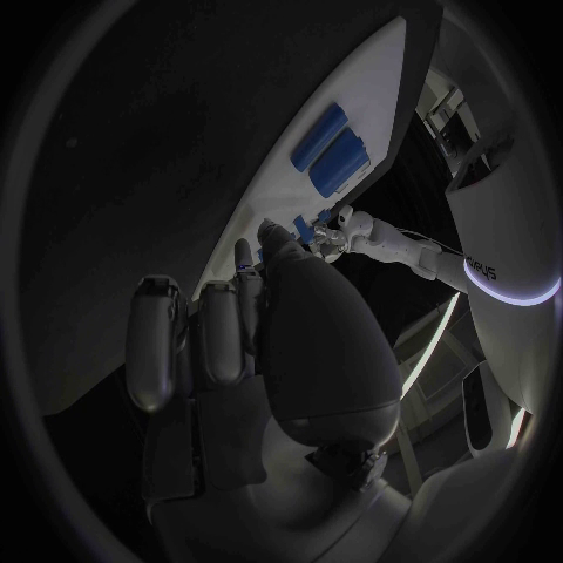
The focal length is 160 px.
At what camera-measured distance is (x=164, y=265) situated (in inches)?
4.77

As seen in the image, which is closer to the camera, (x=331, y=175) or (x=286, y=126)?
(x=286, y=126)

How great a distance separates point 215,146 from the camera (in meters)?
0.07

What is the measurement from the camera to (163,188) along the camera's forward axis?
6.4cm

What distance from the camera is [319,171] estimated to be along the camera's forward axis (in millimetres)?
137

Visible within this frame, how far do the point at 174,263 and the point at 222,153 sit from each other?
0.10m

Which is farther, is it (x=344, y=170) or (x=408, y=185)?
(x=408, y=185)

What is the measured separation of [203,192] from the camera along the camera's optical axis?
0.292 feet

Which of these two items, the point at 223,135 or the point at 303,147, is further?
the point at 303,147

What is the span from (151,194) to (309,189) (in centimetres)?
17.8

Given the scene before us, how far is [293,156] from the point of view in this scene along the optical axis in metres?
0.10

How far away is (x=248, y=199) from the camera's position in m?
0.12

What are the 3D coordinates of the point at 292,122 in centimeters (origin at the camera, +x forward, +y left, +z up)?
(8.1, -1.0, 8.0)

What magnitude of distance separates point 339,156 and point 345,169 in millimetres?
11

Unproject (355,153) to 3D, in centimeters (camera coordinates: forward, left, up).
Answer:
(11.4, -7.0, 9.2)

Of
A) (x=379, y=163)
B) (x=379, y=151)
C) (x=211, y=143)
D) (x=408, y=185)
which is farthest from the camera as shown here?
(x=408, y=185)

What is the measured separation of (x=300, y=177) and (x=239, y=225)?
73 mm

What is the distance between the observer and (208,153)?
0.220ft

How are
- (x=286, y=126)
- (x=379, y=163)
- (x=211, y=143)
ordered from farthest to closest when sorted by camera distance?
(x=379, y=163) → (x=286, y=126) → (x=211, y=143)

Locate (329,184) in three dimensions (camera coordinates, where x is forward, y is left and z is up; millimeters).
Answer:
(139, -50, 75)

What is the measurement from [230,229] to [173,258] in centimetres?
5.8

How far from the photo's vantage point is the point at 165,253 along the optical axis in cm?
11.0

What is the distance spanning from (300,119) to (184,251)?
125 millimetres
